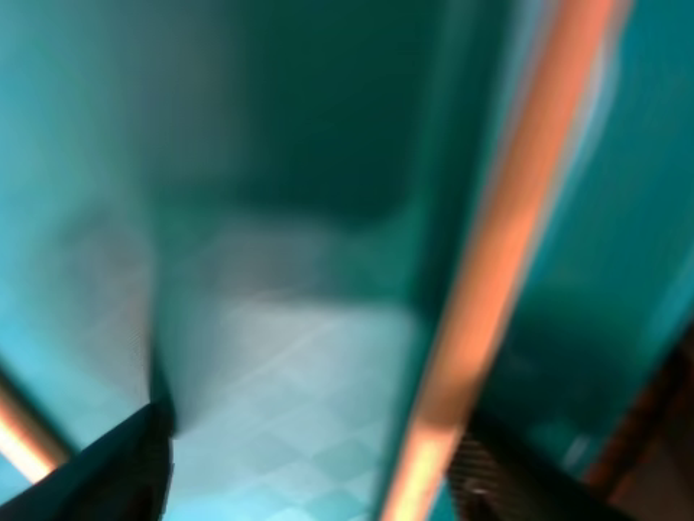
Q: distance between pixel (106, 363) and pixel (454, 339) (centimetres)? Leave out the unit.
6.5
How far would I have to move to get from pixel (495, 465) to pixel (171, 424) in a straight line (centimetres)? Leave out the unit.
6.3
So how far away from us is pixel (495, 465) in this picture (centimetres)? Leave out the unit.
7.5
need distance pixel (541, 481) to pixel (529, 175)
Report lengths in centimetres. Leave out the unit.
4.2
Would pixel (171, 424) be farther from the viewpoint than pixel (136, 248)?
yes
